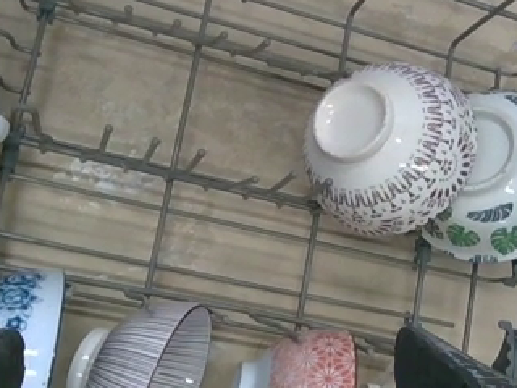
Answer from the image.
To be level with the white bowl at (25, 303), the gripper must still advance 0.121 meters.
